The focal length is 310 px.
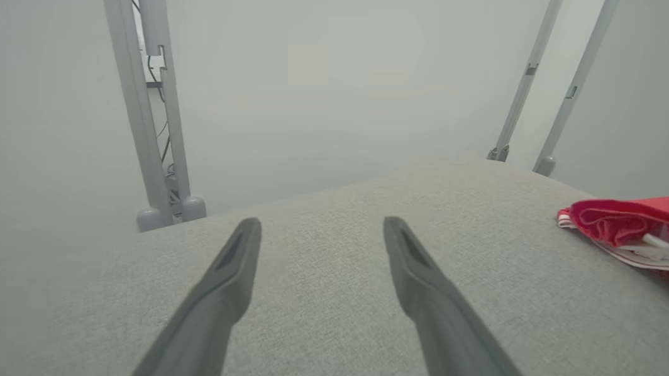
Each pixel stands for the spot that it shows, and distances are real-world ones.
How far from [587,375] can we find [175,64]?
60.4 centimetres

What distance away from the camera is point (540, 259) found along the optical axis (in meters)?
0.292

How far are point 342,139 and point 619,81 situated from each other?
30.11 inches

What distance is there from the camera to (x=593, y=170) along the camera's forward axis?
2.905 ft

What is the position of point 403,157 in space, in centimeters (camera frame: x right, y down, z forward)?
(19.3, -8.5, 85.7)

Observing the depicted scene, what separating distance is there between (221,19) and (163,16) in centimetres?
8.4

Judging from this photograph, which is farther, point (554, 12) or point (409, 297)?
point (554, 12)

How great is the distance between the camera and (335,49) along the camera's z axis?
615mm

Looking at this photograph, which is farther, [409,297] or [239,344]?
[239,344]

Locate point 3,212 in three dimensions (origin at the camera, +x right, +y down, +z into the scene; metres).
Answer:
(-0.501, 0.036, 0.431)

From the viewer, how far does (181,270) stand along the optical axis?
0.243 m

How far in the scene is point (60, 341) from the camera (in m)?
0.178

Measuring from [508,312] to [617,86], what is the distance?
93.5 cm

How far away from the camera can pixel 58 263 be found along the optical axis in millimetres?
247

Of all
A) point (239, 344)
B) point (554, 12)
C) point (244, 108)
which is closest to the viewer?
point (239, 344)

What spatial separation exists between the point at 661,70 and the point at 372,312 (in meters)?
1.007

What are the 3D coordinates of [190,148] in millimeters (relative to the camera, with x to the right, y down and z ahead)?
(-262, -73, 556)

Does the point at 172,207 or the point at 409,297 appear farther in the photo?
the point at 172,207

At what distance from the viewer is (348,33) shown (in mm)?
613

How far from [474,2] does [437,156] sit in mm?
395

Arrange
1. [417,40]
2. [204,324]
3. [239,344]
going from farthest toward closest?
[417,40]
[239,344]
[204,324]

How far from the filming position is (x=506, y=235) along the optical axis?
1.076 ft

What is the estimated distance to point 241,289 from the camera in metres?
0.076
